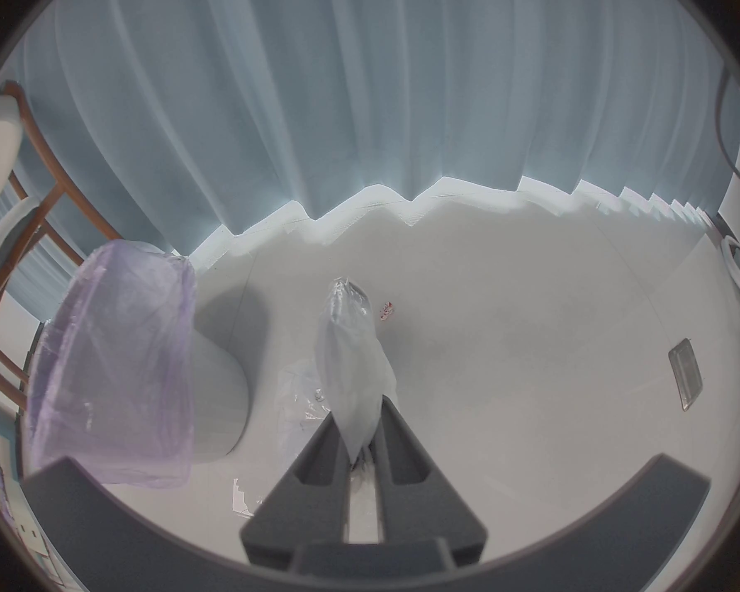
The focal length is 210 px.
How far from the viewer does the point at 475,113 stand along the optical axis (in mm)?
295

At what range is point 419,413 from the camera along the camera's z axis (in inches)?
8.97

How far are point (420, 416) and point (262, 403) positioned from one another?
0.21 m

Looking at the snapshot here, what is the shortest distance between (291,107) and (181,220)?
392mm

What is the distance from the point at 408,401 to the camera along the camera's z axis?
23.8 centimetres

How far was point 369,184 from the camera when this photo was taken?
472 mm

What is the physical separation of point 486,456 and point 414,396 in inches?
4.30

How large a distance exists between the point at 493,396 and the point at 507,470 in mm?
89

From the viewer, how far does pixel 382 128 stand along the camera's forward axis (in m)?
0.34

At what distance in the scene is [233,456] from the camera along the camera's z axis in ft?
0.71

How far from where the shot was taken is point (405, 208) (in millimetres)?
453

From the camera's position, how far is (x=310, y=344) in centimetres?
31.2

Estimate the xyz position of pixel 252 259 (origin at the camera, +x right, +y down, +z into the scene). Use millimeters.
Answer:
(-266, -81, 444)

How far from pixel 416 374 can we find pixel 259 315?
0.28 meters

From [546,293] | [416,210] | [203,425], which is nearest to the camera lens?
[203,425]

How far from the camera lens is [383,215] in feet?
1.48

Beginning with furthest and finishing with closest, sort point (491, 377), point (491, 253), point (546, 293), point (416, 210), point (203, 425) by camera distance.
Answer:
point (416, 210)
point (491, 253)
point (546, 293)
point (491, 377)
point (203, 425)

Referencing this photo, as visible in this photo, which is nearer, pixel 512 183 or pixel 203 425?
pixel 203 425

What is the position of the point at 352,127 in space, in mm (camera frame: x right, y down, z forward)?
(-32, -333, 356)

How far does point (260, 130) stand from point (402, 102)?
28.0 centimetres

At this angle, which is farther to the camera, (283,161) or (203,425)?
(283,161)

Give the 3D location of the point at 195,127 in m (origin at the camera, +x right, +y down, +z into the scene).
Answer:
(-0.320, -0.310, 0.257)

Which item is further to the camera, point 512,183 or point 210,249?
point 210,249
